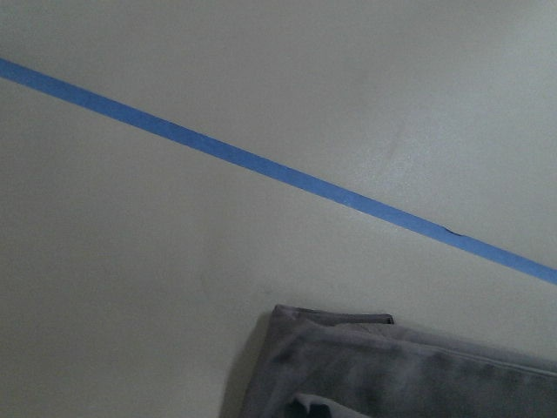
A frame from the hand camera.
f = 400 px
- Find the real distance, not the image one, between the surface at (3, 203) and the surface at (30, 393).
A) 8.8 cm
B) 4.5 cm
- A)
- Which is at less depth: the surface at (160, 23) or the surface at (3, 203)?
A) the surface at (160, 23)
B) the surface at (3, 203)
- B)
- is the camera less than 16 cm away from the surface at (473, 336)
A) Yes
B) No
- B)
